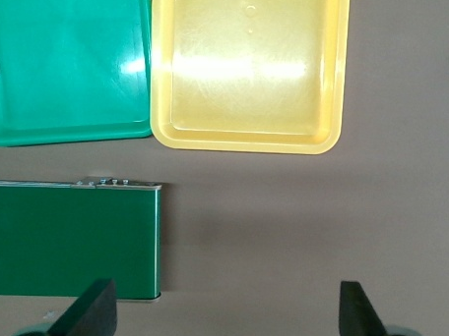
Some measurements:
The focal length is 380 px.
[request] How far laterally do the gripper fingers have to travel to be aligned with the conveyor belt at (48, 239)? Report lengths in centimetres. Positive means right.
[reply] -26.0
[request] What's the forward offset of the conveyor belt at (48, 239) from the fingertips along the tool axis? Report lengths in centimetres.
[reply] 32.6
